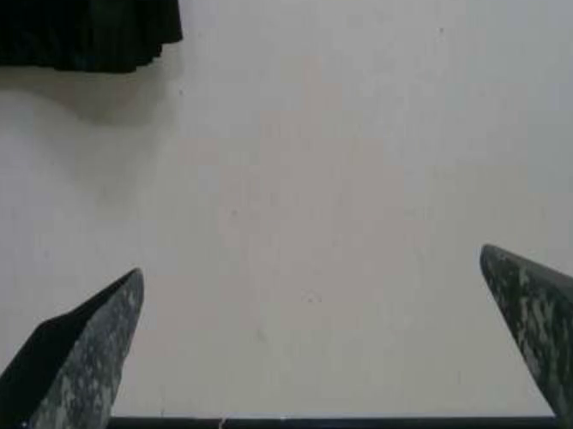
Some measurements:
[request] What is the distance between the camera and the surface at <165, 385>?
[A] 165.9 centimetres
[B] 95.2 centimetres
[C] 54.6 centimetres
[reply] C
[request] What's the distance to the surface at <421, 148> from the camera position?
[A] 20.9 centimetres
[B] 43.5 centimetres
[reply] B
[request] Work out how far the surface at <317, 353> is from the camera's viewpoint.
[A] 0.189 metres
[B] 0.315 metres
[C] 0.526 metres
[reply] C
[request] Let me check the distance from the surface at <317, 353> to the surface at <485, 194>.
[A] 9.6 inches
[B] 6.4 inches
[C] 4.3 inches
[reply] A
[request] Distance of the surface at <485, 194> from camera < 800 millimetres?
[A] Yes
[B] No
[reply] A
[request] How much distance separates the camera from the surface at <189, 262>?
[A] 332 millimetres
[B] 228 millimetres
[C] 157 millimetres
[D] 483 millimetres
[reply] D
